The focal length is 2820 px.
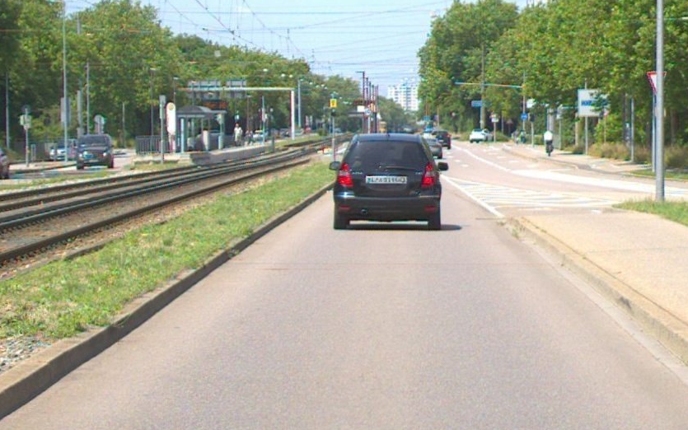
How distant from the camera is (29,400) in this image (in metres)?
15.4

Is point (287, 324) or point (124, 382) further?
point (287, 324)

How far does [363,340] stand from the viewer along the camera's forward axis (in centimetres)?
2056

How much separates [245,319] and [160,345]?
3048mm

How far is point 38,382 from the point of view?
51.5 feet

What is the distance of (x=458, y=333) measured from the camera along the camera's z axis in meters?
21.5

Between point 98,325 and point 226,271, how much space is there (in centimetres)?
991

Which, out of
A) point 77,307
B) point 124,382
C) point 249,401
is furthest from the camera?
point 77,307

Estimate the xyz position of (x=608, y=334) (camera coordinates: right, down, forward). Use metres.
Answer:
(2.02, 0.90, 21.47)

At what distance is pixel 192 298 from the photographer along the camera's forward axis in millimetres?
25503

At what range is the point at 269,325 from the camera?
22.5 metres

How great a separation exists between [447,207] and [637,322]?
2192 centimetres

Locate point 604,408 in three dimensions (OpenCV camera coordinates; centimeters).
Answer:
(145, 107, 1574)

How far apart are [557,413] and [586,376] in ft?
7.79

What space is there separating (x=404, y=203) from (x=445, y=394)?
92.0 ft

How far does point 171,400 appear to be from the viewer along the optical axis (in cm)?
1610

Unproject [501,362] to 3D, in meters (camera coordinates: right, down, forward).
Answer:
(1.05, 0.98, 18.90)

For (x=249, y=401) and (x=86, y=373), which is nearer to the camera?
(x=249, y=401)

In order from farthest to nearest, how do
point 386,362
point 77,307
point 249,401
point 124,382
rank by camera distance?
point 77,307 → point 386,362 → point 124,382 → point 249,401

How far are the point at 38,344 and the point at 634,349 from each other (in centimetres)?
424

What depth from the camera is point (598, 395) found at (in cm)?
1661

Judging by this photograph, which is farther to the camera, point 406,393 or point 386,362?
point 386,362

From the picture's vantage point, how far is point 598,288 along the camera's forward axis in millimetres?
27372
